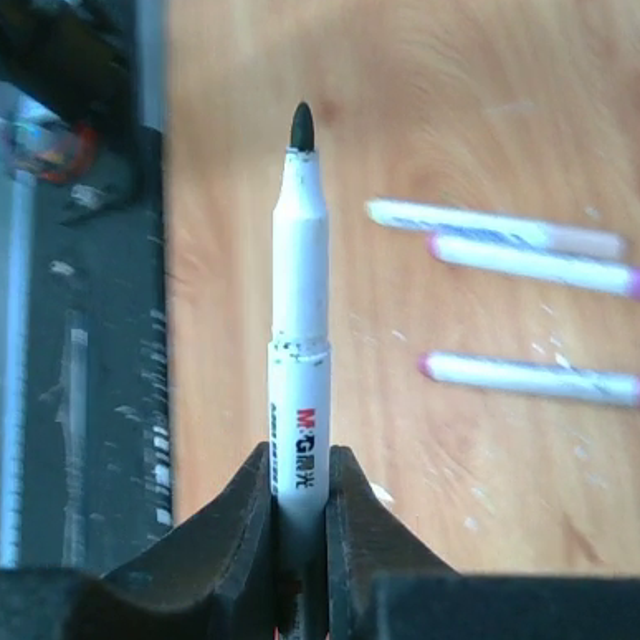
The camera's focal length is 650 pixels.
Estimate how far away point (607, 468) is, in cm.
25.9
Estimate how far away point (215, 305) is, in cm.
37.0
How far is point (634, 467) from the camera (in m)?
0.26
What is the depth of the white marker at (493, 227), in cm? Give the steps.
Physical size ≈ 12.8 cm
Endpoints: (365, 208), (623, 247)
Size in the image = √((623 − 365)² + (247 − 208)²) = 261 px
Depth = focal length × physical size ÷ size in the image = 650 × 12.8 ÷ 261 = 31.9 cm
